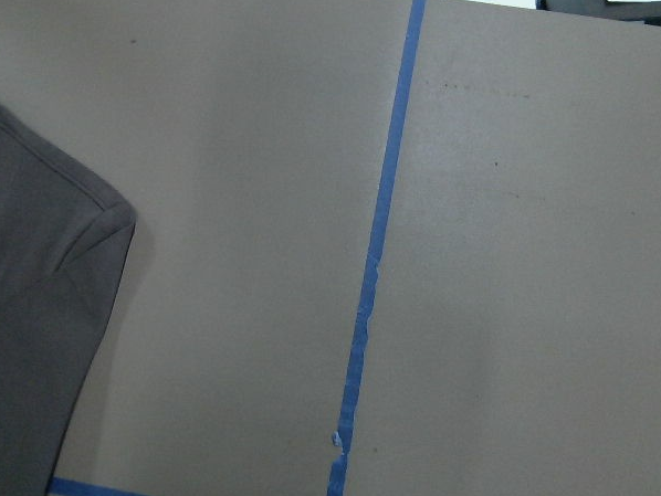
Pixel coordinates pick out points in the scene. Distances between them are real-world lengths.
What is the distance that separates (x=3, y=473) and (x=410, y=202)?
322 mm

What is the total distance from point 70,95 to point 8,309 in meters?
0.17

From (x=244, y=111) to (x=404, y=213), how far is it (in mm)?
143

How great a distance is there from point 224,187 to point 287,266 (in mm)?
76

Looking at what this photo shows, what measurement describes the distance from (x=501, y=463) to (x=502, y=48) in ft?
0.99

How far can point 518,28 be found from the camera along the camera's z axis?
0.40 metres

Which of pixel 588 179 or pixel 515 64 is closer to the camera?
pixel 588 179

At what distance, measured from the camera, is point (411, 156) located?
0.38m

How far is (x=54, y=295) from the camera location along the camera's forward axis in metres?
0.35

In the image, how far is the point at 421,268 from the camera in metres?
0.35

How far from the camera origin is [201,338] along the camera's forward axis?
0.34 meters

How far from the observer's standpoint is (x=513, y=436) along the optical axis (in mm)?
327

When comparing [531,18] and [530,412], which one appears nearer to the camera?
[530,412]

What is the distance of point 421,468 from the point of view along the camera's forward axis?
12.68 inches

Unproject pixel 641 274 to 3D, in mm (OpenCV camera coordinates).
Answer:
(214, 18, 353)

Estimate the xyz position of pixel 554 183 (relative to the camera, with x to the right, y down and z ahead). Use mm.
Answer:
(161, -46, 370)

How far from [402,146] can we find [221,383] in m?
0.21

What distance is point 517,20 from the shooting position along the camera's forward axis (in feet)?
1.33

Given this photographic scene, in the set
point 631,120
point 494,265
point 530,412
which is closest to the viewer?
point 530,412

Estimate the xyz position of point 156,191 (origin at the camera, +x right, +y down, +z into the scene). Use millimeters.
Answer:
(-127, -41, 372)

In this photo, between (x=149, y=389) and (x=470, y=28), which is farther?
(x=470, y=28)

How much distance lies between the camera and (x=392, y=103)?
1.271ft

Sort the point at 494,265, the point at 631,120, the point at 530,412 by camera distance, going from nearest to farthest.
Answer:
the point at 530,412, the point at 494,265, the point at 631,120
